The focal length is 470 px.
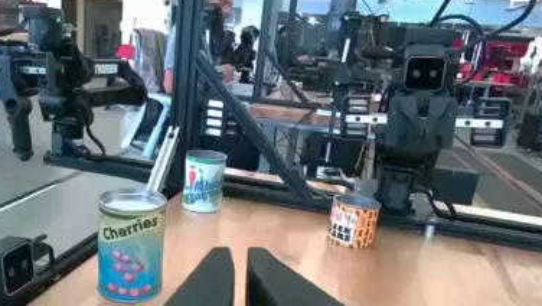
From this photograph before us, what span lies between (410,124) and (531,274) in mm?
268

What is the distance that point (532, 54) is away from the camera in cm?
465.6

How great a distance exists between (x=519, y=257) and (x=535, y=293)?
118 millimetres

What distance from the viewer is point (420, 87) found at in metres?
0.604

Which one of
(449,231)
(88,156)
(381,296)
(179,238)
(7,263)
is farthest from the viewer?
(88,156)

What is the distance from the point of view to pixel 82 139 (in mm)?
895

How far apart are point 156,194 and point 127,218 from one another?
0.172 ft

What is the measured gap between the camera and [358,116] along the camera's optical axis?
629 millimetres

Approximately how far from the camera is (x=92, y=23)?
4184mm

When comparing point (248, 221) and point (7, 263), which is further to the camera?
point (248, 221)

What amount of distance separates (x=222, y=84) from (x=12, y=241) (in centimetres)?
47.5

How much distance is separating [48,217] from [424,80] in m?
2.596

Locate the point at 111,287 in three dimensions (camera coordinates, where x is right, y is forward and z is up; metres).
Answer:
(-0.159, 0.438, -0.134)

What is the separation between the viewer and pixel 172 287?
0.480 metres

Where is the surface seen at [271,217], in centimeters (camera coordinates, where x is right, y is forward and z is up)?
(-0.1, 73.5, -10.1)

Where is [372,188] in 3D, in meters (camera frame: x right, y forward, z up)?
(0.164, 0.805, -0.060)

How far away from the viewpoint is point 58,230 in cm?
250.3

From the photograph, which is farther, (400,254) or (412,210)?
(412,210)

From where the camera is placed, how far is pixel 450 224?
0.757 meters

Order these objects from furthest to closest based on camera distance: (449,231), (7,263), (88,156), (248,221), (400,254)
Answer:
1. (88,156)
2. (449,231)
3. (248,221)
4. (400,254)
5. (7,263)

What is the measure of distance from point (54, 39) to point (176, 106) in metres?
0.233

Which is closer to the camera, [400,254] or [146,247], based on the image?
[146,247]

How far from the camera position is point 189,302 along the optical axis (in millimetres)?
72
